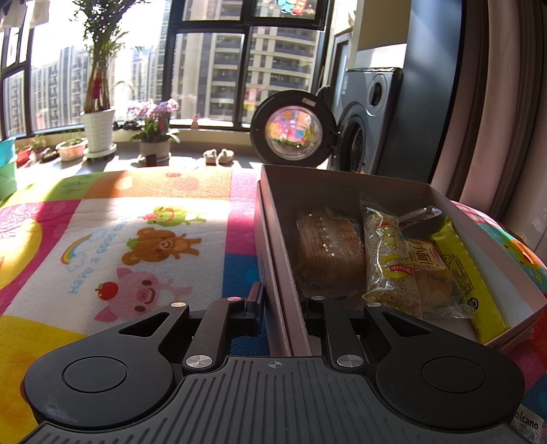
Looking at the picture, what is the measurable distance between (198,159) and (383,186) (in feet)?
6.094

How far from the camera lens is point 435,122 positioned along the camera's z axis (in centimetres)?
57.5

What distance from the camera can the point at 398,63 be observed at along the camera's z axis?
754 mm

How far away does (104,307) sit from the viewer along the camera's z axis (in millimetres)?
139

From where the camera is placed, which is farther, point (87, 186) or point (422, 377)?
point (87, 186)

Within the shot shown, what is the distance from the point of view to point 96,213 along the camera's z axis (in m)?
0.232

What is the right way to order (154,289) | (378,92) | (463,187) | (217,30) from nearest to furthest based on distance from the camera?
(154,289) < (463,187) < (378,92) < (217,30)

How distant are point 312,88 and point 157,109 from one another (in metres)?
1.356

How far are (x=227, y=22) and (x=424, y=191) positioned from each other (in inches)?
88.07

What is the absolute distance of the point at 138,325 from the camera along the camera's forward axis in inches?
2.89

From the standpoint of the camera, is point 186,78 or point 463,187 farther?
point 186,78

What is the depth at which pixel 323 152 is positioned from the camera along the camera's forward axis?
136.9cm

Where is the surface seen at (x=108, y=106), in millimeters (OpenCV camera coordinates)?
(-1309, -968, 1540)

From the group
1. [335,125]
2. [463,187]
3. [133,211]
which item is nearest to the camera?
[133,211]

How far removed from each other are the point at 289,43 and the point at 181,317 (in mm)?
2534

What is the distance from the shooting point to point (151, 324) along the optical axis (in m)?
0.076

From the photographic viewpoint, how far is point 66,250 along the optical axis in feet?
0.584

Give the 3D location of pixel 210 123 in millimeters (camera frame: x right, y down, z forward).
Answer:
(-602, -984, 2181)

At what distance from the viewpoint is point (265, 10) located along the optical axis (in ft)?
4.814

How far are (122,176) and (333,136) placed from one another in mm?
1249

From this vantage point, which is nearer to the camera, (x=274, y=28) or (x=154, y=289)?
(x=154, y=289)

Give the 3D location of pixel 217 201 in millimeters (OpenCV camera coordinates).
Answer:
(-64, -32, 281)
